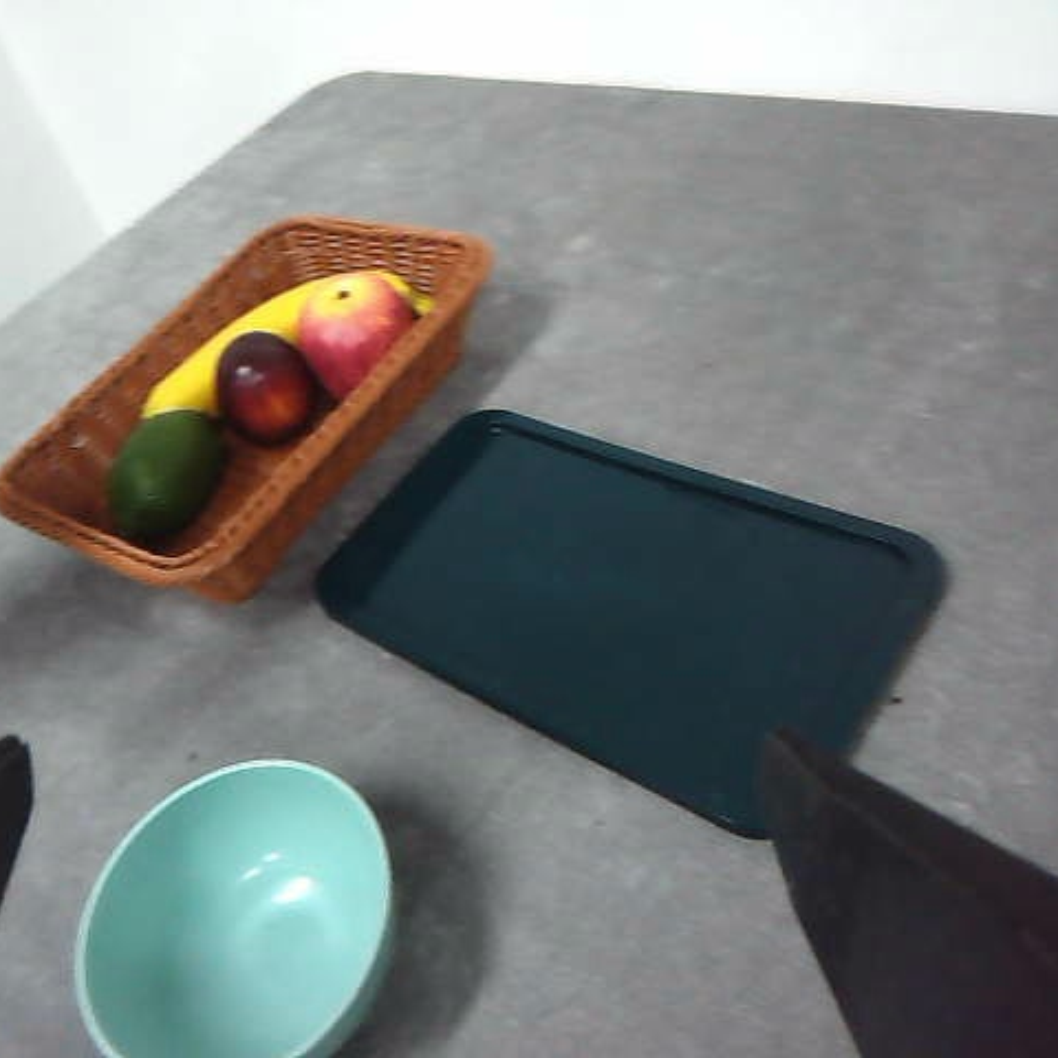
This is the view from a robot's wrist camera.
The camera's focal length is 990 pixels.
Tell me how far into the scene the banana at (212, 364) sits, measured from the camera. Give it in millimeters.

Approx. 608 millimeters

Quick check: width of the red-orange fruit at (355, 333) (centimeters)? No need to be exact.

Approx. 7 centimeters

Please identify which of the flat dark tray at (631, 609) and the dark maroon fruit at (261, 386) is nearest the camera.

The flat dark tray

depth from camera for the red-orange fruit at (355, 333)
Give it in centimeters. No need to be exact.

Approx. 57 centimeters

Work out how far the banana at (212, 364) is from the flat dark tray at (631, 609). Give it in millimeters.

Approx. 299 millimeters

